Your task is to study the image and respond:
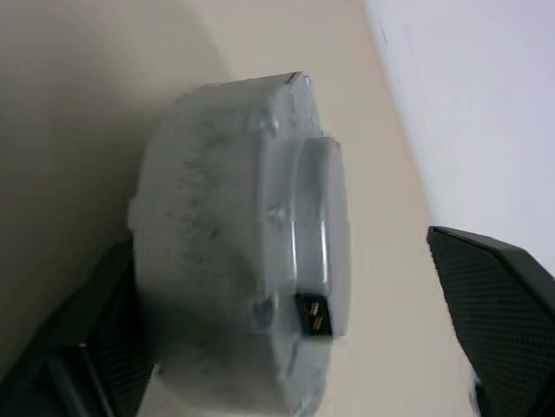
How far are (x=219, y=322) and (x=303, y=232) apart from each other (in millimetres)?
24

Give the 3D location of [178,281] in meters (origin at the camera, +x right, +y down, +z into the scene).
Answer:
(-0.019, 0.014, 0.066)

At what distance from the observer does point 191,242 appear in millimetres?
61

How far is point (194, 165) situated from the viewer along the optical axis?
6.7 cm

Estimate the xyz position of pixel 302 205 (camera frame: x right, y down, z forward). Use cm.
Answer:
(0.5, -0.1, 7.1)

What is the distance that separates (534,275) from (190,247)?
0.065 m

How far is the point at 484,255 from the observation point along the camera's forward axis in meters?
0.075

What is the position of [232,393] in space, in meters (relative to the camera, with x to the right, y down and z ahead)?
(-0.009, 0.039, 0.073)

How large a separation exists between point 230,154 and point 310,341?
1.73 inches

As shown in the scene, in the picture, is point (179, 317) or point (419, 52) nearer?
point (179, 317)

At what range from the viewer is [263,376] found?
7.0 cm

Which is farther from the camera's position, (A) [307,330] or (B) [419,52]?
(B) [419,52]

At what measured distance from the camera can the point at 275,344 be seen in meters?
0.067

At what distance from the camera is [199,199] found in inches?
2.60

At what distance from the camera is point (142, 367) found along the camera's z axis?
7.2 cm

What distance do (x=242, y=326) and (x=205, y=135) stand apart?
0.036 m

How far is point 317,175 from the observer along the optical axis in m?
0.074

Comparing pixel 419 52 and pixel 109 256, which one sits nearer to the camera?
pixel 109 256

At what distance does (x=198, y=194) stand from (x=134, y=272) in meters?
0.020

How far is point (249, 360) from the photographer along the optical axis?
0.224 feet
